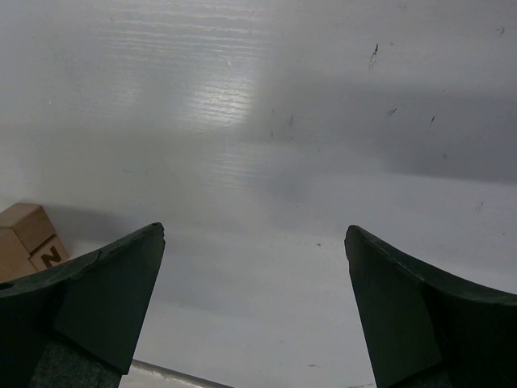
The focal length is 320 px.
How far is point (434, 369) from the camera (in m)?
0.071
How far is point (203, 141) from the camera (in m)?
0.194
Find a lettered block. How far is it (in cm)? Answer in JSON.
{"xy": [51, 255], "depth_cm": 28.3}
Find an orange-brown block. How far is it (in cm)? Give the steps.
Position in the image: (27, 218)
Edge pixels: (12, 206), (42, 243)
Size in the image = sqrt((42 - 12)^2 + (243 - 206)^2) = 48 px
Actual size: about 4.0 cm
Distance = focal length * actual size / size in the image = 320 * 4.0 / 48 = 26.7 cm
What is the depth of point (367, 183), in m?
0.183
